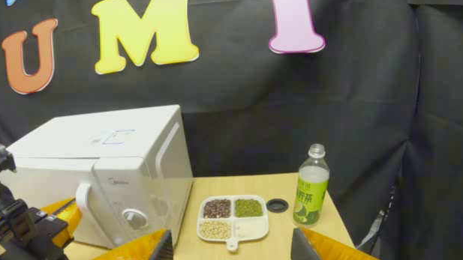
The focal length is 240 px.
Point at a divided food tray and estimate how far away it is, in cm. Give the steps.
Location: (233, 218)
Edge pixels: (196, 222), (269, 222)
Size in pixels = 269 − 196 = 73 px
Real size ≈ 16.4 cm
Distance = focal length × real size / size in pixels = 240 × 16.4 / 73 = 53.9 cm
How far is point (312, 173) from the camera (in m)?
0.436
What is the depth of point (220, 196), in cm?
61.6
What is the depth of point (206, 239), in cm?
46.7
